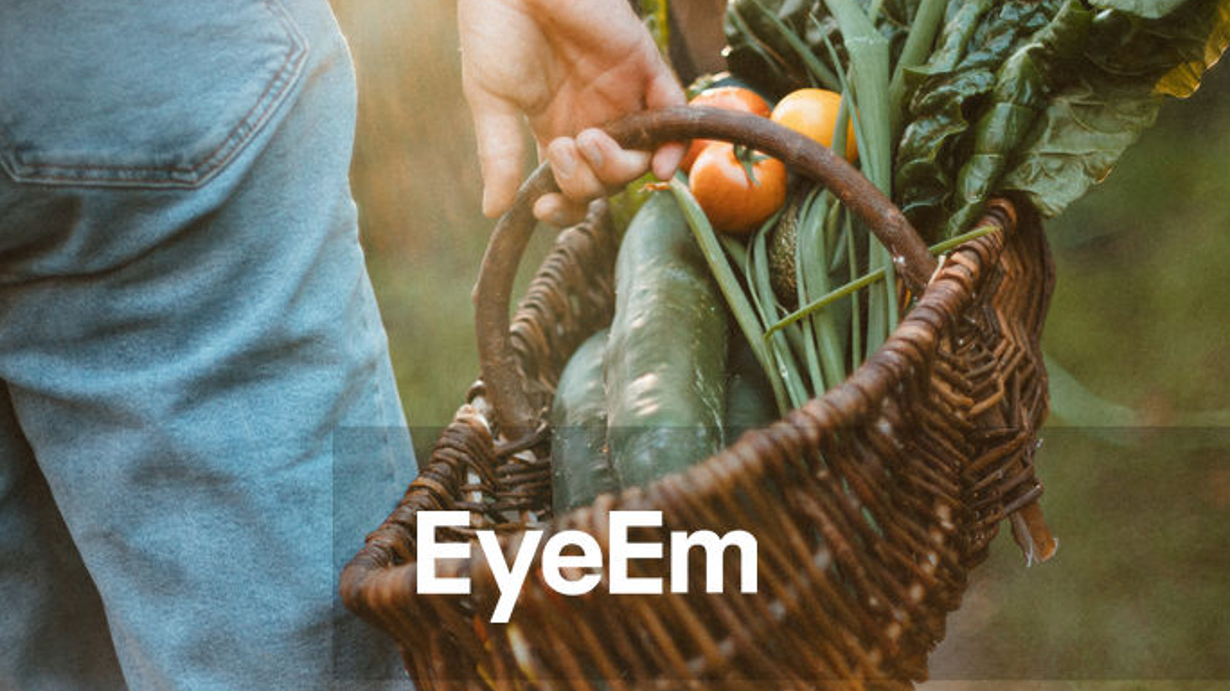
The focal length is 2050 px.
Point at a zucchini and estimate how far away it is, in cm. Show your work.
Pixel: (664, 351)
Endpoints: (662, 477), (666, 191)
Span in pixels = √((666 - 662)² + (477 - 191)²) = 286 px
True span ≈ 15.2 cm
Distance from the camera = focal length · true span / span in pixels = 2050 · 15.2 / 286 = 109.0 cm
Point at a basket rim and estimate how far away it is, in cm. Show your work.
Pixel: (730, 461)
Endpoints: (344, 571), (1020, 213)
Span in pixels = √((1020 - 344)² + (571 - 213)²) = 765 px
True span ≈ 33.5 cm
Distance from the camera = focal length · true span / span in pixels = 2050 · 33.5 / 765 = 89.8 cm
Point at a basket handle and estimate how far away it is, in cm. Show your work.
Pixel: (648, 141)
Endpoints: (473, 306), (851, 164)
Span in pixels = √((851 - 473)² + (306 - 164)²) = 404 px
True span ≈ 20.4 cm
Distance from the camera = focal length · true span / span in pixels = 2050 · 20.4 / 404 = 103.5 cm
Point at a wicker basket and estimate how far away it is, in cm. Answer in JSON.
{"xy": [790, 479], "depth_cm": 88.3}
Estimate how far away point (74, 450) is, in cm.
94.7
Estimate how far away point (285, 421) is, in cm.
94.3
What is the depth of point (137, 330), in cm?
92.1
